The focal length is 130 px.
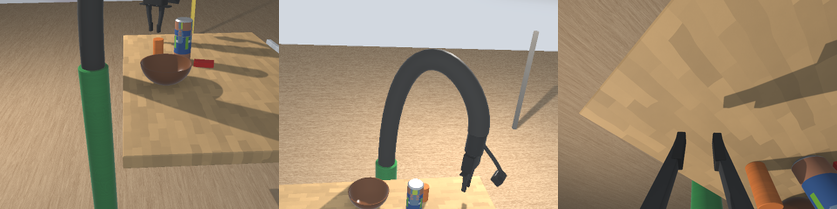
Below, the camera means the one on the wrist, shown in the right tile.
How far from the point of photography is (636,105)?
157mm

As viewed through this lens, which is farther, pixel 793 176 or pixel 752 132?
pixel 793 176

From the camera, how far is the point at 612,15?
648mm

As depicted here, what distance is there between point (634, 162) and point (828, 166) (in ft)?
4.982

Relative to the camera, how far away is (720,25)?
0.363ft

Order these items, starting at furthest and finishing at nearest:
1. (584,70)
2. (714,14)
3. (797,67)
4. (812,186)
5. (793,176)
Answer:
(584,70) → (793,176) → (812,186) → (797,67) → (714,14)

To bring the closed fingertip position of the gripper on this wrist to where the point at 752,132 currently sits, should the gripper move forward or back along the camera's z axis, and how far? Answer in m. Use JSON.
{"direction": "forward", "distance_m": 0.051}

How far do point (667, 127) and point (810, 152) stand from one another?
0.735ft

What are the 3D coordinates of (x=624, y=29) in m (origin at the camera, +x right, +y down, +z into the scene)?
(-0.386, -0.395, 0.680)

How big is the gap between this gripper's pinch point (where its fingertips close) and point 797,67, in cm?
12.2

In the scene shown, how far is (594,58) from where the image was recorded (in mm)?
764

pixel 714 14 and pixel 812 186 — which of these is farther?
pixel 812 186

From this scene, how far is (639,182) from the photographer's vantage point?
156.6 centimetres

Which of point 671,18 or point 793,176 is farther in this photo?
point 793,176

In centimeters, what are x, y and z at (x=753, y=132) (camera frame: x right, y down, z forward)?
(7.8, 3.9, 18.0)

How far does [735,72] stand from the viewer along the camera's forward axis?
0.134m

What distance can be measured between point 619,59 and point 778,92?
0.867 metres

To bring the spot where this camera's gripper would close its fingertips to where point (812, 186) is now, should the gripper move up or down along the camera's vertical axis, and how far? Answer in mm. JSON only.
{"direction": "down", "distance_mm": 81}

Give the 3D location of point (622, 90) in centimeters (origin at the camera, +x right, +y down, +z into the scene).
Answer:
(-8.5, -1.6, 14.6)

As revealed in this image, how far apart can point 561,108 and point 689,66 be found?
130.9 centimetres

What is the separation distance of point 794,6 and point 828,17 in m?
0.031

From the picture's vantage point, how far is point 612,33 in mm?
689

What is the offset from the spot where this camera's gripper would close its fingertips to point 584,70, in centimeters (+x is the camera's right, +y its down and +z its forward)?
(-70.5, -24.3, 67.5)

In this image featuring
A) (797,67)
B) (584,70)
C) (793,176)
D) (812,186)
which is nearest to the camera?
(797,67)

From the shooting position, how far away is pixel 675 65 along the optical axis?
13.0 cm

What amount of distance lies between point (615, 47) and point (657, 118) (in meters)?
0.773

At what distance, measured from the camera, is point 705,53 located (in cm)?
12.3
